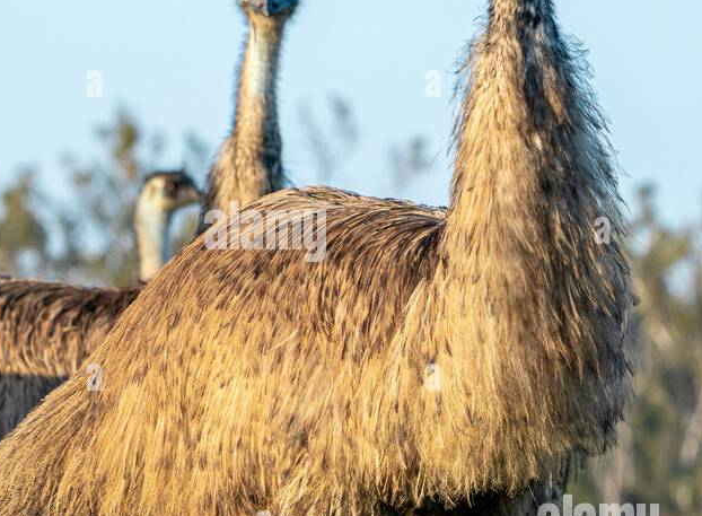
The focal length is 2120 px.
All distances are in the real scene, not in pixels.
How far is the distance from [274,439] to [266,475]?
4.5 inches

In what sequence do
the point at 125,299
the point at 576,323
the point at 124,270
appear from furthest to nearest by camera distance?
the point at 124,270
the point at 125,299
the point at 576,323

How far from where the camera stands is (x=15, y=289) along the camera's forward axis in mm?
8708

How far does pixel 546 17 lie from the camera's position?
19.4 ft

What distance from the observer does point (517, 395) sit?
5.62 m

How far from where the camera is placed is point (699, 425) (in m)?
53.6

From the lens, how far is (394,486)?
5.85m

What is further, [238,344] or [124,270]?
[124,270]

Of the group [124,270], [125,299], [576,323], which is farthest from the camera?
[124,270]

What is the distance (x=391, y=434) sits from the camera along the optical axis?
18.9ft

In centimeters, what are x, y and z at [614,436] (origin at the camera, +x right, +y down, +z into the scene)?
(76, 51, 615)

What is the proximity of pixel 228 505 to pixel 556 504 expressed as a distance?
106cm

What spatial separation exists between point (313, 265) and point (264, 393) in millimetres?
425

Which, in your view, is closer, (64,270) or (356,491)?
(356,491)

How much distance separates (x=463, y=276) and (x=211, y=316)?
92 centimetres

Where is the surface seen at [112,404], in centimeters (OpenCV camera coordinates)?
(-73, 45, 650)

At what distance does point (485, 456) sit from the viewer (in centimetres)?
568

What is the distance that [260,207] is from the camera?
22.0 feet

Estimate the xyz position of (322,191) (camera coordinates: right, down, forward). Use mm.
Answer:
(-93, -214, 6829)

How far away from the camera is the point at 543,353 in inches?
222

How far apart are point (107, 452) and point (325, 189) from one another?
114 centimetres

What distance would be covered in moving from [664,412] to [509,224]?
165 feet
